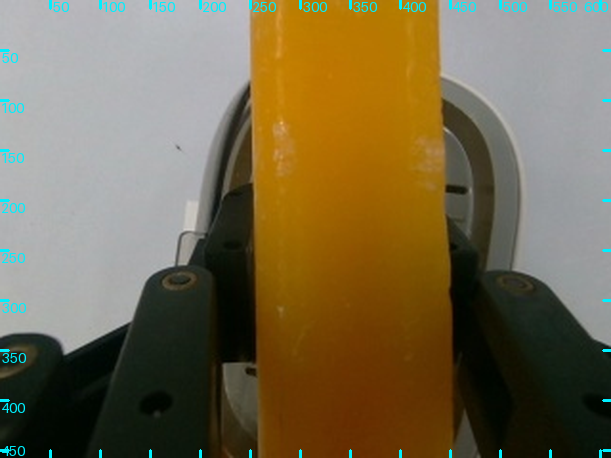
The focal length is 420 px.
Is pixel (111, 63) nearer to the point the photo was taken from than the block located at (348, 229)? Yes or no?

No.

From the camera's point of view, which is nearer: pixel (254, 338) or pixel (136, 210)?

That would be pixel (254, 338).

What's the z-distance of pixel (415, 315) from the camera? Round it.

3 inches from the camera.

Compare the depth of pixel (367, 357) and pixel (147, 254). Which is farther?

My answer is pixel (147, 254).

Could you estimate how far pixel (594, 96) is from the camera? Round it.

Estimated at 6 inches.

